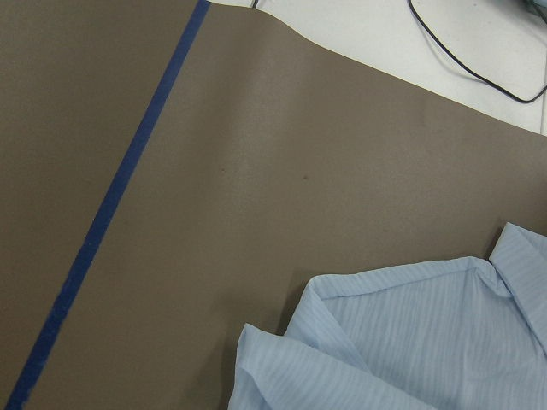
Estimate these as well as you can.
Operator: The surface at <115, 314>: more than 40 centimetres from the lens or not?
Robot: no
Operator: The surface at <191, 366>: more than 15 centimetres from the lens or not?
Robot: yes
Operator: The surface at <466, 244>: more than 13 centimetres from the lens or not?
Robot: yes
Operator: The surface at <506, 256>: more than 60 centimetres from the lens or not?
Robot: no
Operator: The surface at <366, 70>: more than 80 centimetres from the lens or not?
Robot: no
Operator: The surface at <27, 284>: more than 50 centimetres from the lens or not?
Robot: no
